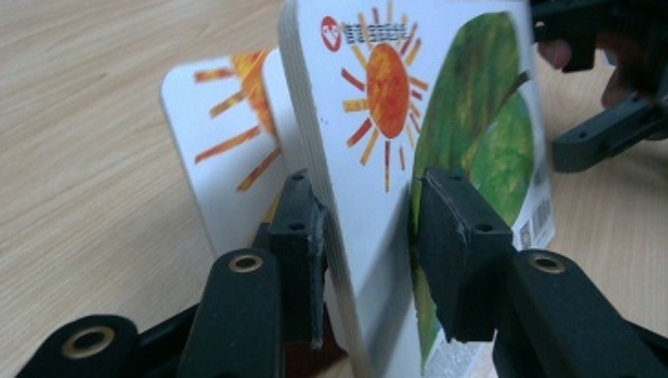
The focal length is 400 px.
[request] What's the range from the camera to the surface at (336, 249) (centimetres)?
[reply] 9
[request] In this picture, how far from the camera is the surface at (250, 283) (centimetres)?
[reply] 7
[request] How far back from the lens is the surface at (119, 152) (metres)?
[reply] 0.22
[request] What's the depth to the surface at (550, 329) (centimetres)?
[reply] 5
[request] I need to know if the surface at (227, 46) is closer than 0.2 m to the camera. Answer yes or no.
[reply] no
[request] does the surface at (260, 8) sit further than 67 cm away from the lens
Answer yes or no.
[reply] no
